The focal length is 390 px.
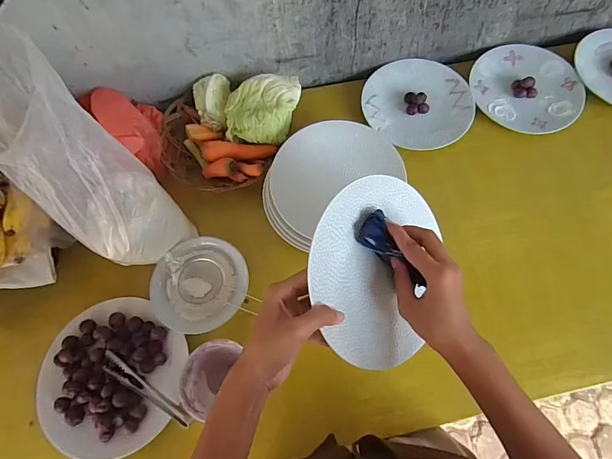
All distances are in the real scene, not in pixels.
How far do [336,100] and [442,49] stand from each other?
0.761 feet

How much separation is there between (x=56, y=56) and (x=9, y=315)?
39.7 cm

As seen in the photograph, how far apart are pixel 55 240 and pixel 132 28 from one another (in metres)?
0.325

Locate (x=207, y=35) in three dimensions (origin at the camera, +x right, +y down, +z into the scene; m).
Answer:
(-0.154, -0.307, 0.606)

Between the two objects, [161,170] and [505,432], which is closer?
[505,432]

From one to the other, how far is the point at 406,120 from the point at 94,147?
49.6 centimetres

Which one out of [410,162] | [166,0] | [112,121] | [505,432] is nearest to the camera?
[505,432]

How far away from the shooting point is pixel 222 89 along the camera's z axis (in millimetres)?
685

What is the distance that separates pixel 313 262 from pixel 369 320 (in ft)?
0.333

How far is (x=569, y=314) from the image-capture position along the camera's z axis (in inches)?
22.83

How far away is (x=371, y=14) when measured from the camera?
622 millimetres

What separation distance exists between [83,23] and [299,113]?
1.142 ft

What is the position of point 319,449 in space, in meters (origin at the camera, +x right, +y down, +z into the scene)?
(0.018, 0.266, 0.494)

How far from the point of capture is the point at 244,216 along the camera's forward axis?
671 millimetres

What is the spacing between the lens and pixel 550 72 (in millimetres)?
707

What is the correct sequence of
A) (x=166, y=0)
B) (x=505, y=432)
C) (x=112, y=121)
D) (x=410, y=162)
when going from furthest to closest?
(x=410, y=162) → (x=112, y=121) → (x=166, y=0) → (x=505, y=432)

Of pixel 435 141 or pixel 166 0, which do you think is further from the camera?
pixel 435 141

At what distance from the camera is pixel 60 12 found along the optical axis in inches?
20.89

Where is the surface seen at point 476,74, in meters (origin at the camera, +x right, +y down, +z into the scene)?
(0.328, -0.299, 0.717)

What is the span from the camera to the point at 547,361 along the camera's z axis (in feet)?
1.835

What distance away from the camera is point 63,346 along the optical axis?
581 millimetres

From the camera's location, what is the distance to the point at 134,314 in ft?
1.968
